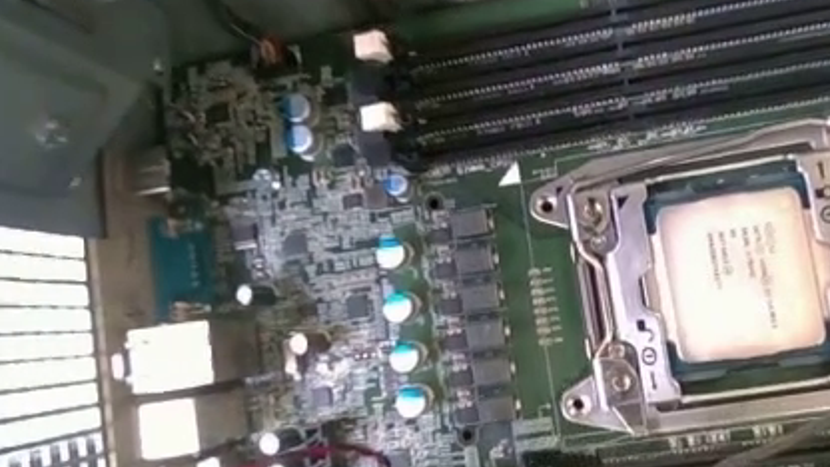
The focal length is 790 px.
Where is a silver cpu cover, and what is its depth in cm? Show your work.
Location: (763, 264)
Endpoints: (714, 138), (765, 419)
Size in pixels = √((765 − 714)² + (419 − 138)²) = 286 px
Physical size ≈ 7.6 cm
Depth = focal length × physical size ÷ size in pixels = 790 × 7.6 ÷ 286 = 21.0 cm
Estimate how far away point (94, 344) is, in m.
0.200
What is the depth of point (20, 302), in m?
0.178
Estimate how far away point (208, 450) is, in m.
0.212
